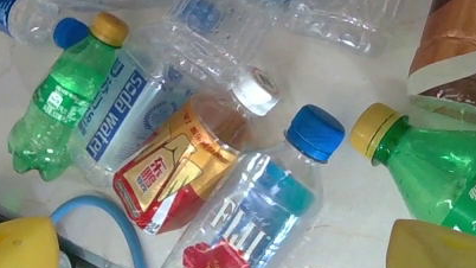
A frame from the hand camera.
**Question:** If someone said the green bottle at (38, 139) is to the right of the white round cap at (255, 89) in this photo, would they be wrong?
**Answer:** yes

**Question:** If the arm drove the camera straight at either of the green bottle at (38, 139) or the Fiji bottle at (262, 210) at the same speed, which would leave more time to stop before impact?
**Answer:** the green bottle

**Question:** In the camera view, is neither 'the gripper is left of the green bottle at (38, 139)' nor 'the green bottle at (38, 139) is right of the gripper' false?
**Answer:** no

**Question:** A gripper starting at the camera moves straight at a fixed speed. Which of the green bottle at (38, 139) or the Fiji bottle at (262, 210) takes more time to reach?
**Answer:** the green bottle

